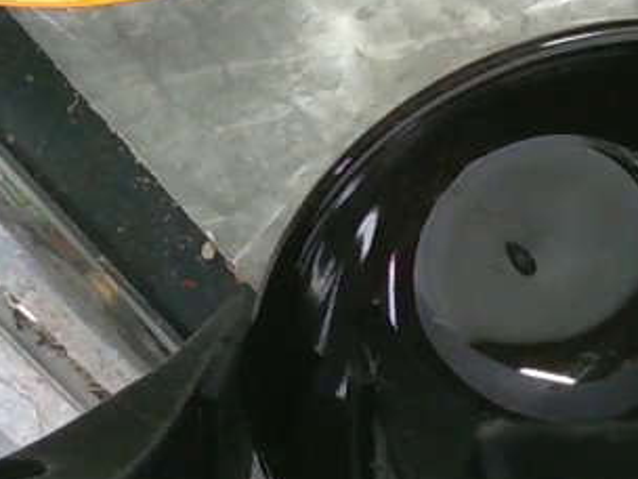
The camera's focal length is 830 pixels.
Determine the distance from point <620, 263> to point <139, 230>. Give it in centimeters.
Approx. 10.6 cm
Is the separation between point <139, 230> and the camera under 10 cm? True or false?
False
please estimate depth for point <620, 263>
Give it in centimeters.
Approx. 16.8 cm
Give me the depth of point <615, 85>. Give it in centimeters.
Approx. 13.3 cm
